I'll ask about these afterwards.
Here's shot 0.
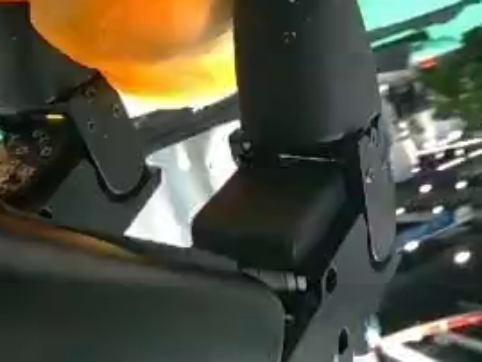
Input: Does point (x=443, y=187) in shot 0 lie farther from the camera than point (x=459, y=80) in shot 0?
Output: yes
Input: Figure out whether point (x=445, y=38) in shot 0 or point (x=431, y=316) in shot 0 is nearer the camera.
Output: point (x=445, y=38) in shot 0
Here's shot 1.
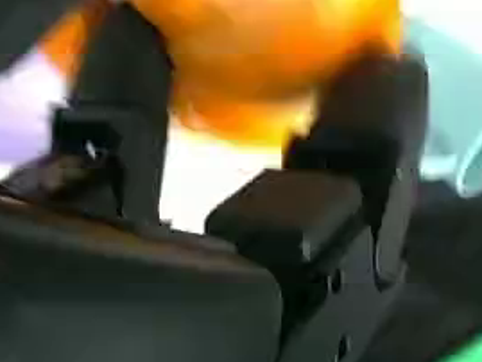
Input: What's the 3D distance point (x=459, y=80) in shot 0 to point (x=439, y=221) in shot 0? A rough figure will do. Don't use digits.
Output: two hundred six centimetres
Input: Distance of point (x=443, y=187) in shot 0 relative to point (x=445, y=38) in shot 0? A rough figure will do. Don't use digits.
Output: four hundred forty-six centimetres
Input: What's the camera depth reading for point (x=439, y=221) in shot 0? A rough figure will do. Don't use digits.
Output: six hundred six centimetres
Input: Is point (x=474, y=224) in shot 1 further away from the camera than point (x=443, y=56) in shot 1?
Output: yes
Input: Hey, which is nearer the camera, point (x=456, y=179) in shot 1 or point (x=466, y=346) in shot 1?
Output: point (x=456, y=179) in shot 1
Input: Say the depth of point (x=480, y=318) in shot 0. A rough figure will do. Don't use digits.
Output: five hundred fifty-three centimetres
